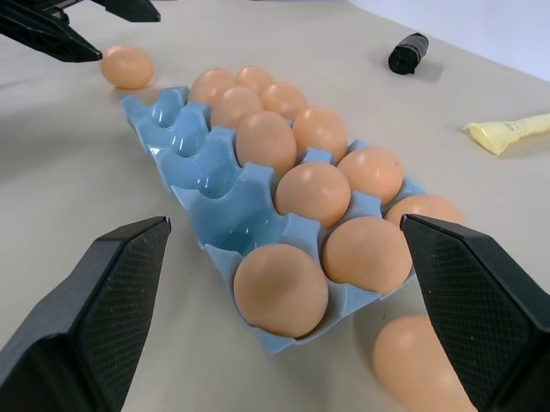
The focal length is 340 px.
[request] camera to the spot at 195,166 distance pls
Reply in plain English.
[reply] The camera is separated from the spot at 195,166 by 23.8 cm.
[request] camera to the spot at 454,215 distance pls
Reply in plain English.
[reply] The camera is separated from the spot at 454,215 by 19.7 cm.
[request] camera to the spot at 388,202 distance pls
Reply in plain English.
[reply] The camera is separated from the spot at 388,202 by 21.4 cm.
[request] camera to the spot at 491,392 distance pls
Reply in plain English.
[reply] The camera is separated from the spot at 491,392 by 6.4 cm.
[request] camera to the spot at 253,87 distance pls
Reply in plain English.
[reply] The camera is separated from the spot at 253,87 by 28.0 cm.
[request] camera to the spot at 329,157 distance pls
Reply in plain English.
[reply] The camera is separated from the spot at 329,157 by 23.7 cm.
